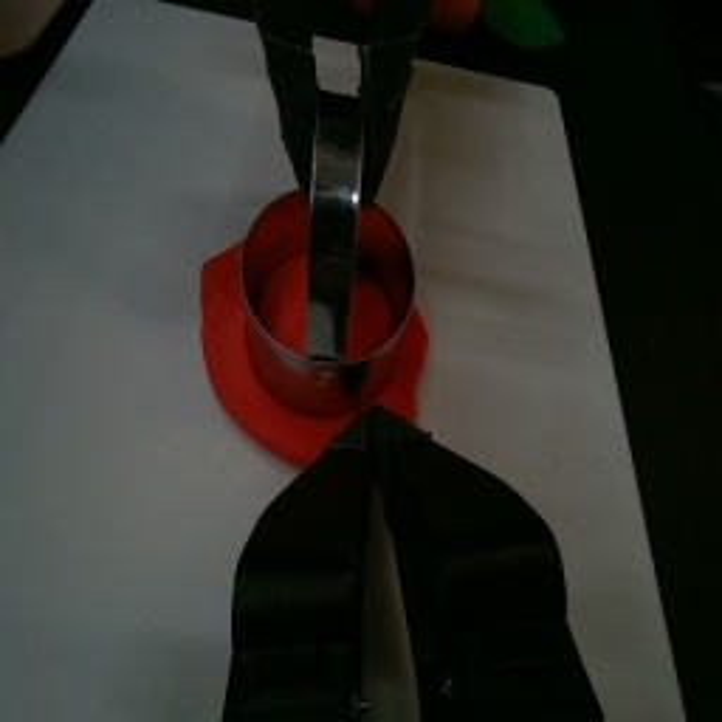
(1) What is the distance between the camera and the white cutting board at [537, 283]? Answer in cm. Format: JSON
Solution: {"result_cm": 19.7}
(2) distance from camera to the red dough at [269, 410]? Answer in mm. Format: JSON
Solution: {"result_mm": 147}
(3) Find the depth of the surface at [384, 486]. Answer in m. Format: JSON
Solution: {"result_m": 0.128}
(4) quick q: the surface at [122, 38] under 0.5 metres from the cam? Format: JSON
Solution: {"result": true}
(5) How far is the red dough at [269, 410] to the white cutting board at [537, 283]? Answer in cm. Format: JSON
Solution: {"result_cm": 12.6}
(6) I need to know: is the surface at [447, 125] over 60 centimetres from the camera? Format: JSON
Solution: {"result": false}
